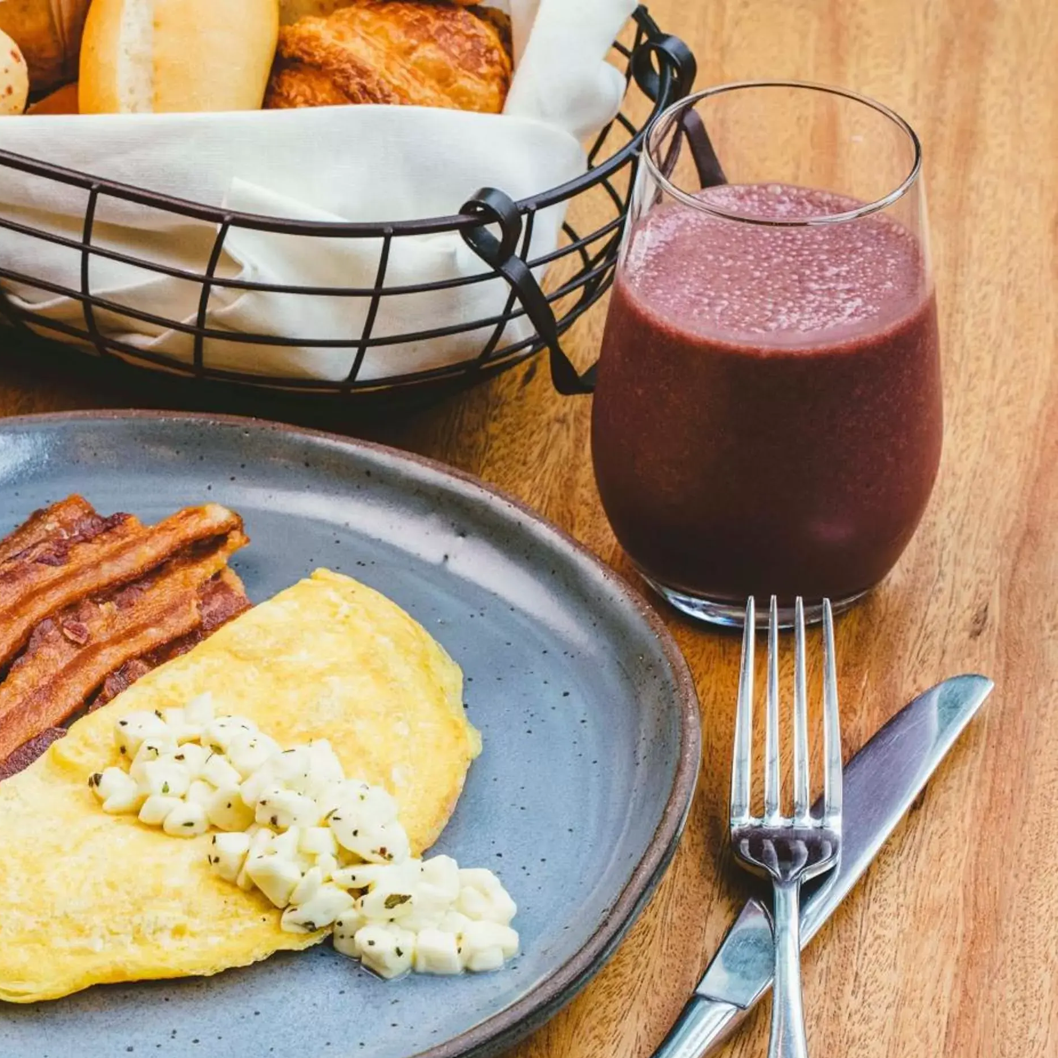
(1) So how far away from us is the glass of juice located at <767, 350> in this picture? Reply in plain English.
Solution: The glass of juice located at <767, 350> is at a depth of 23.0 in.
(2) Find the real distance, not the image one, between the glass of juice located at <767, 350> and the crumbled white cheese located at <309, 842>. Reply in plain English.
Solution: The real-world distance between the glass of juice located at <767, 350> and the crumbled white cheese located at <309, 842> is approximately 6.1 in.
(3) How far is the crumbled white cheese located at <309, 842> from me, looking through this camera? Reply in plain English.
Solution: Along the camera's viewing axis, the crumbled white cheese located at <309, 842> is 21.1 in out.
(4) What's the distance between pixel <892, 597> and the omelette located at <141, 878>? Reply in plain English.
Solution: The real-world distance between pixel <892, 597> and the omelette located at <141, 878> is approximately 8.4 in.
(5) is the omelette located at <141, 878> further away than 11 in from cam
Solution: Yes.
(6) Say the depth of pixel <217, 54>. Reply in plain English.
Solution: Pixel <217, 54> sits 26.3 in from the camera.
